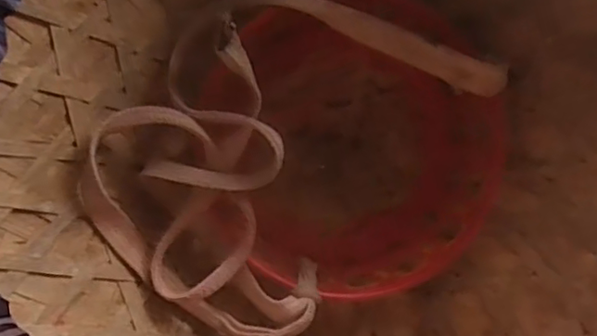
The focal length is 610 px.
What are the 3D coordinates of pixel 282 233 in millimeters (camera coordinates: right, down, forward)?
(-11, 43, 402)

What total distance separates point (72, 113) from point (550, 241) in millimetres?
287

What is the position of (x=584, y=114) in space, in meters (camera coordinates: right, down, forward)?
(0.168, -0.031, 0.364)

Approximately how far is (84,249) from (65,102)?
8.1 centimetres

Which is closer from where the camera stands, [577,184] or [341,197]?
[577,184]

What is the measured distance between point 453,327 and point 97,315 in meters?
0.214

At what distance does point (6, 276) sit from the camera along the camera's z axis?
0.302 metres

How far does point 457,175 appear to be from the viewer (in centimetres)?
40.1

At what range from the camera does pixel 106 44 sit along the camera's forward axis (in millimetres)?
332

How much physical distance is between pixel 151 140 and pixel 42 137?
0.064 metres

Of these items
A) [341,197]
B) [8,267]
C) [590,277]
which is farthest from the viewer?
[341,197]

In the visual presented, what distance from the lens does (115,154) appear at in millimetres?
345

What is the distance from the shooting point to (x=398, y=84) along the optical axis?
42.7cm

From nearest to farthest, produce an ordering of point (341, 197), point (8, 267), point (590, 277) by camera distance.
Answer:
1. point (8, 267)
2. point (590, 277)
3. point (341, 197)

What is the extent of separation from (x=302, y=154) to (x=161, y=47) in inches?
5.27

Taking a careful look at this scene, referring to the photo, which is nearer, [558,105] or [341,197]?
[558,105]

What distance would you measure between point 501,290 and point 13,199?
0.287m

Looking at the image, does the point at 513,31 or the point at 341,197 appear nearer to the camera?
the point at 513,31

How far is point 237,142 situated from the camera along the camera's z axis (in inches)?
13.64

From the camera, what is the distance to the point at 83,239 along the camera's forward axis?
1.094 ft

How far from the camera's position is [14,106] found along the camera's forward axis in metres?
0.306

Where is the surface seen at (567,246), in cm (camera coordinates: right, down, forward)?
(15.9, 4.6, 36.3)

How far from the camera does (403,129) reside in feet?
1.414
